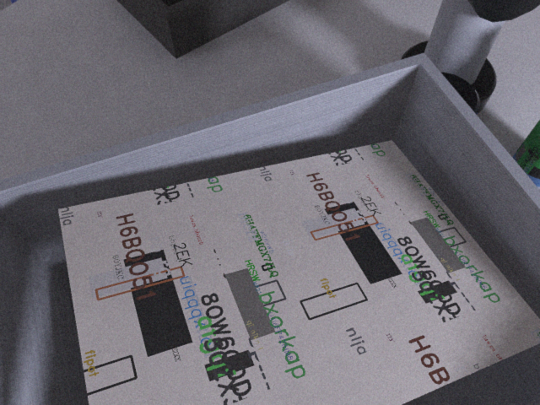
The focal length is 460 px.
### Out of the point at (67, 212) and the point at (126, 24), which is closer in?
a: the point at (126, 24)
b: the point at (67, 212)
b: the point at (67, 212)

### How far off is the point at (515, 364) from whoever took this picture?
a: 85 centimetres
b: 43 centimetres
b: 43 centimetres

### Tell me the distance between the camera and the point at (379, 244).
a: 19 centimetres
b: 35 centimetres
b: 35 centimetres

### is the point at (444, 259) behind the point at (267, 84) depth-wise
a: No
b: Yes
a: No

